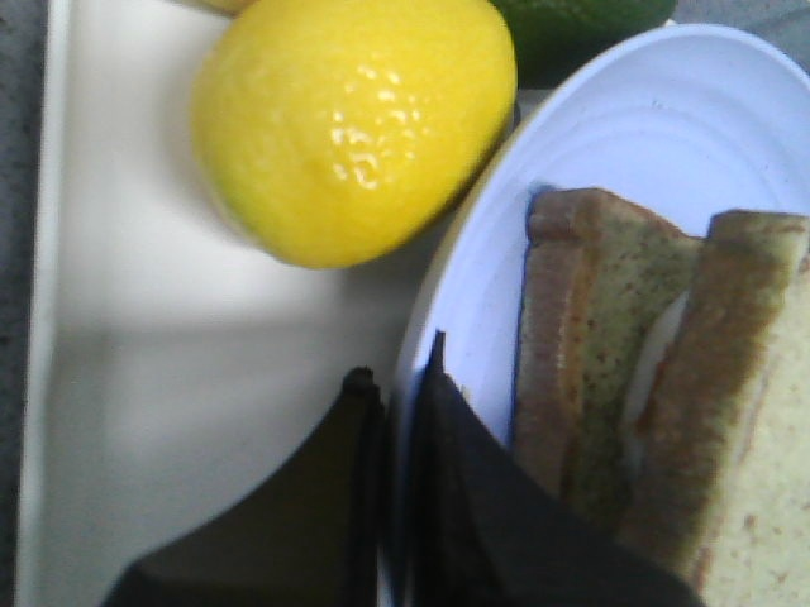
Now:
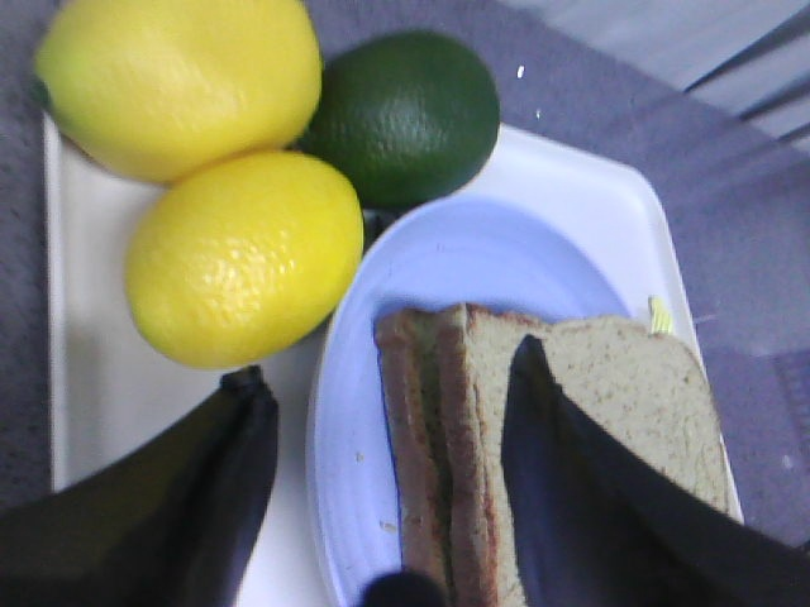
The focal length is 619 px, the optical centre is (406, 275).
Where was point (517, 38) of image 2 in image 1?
out of view
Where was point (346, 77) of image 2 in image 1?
out of view
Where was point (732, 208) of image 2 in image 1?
out of view
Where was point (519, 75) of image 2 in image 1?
out of view
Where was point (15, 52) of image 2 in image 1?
out of view
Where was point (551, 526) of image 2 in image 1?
on the gripper
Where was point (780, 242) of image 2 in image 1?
out of view
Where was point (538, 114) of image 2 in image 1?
out of view
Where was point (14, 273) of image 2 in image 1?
out of view
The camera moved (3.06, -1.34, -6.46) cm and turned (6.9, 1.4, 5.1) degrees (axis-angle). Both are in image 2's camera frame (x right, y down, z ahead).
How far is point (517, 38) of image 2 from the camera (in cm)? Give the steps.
In image 1: out of view, so can't triangulate
Estimated depth ~ 41.5 cm
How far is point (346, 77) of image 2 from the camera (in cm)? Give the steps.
In image 1: out of view, so can't triangulate
Estimated depth ~ 23.1 cm
